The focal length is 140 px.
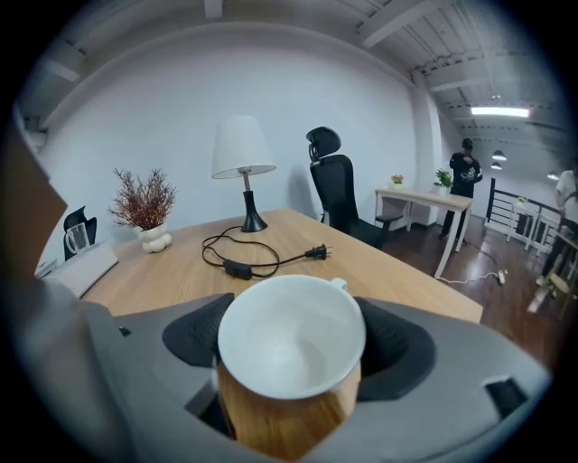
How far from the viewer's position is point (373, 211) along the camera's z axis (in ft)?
5.034

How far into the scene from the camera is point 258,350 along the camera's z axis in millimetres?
68

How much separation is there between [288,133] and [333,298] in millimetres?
1256

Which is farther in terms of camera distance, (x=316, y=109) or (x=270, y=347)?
(x=316, y=109)

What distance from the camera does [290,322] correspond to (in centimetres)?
8.0

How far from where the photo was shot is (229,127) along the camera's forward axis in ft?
1.020

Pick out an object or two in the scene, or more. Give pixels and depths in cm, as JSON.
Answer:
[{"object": "cup", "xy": [289, 331], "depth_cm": 7.8}]

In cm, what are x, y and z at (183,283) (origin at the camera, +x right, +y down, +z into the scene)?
(-19.9, 10.3, 20.7)

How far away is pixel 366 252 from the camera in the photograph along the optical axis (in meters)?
0.250

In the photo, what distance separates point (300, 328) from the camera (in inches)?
3.08

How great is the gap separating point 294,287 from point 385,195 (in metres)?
1.704

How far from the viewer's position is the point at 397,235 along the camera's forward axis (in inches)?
67.78

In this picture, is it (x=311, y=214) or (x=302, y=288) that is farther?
(x=311, y=214)

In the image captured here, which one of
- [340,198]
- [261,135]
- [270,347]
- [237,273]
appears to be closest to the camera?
[270,347]

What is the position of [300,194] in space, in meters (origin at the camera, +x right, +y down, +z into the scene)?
(0.092, -0.306, 1.209)

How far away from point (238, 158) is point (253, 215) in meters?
0.189

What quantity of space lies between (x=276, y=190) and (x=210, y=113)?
0.842m

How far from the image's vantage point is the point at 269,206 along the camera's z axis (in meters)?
1.165
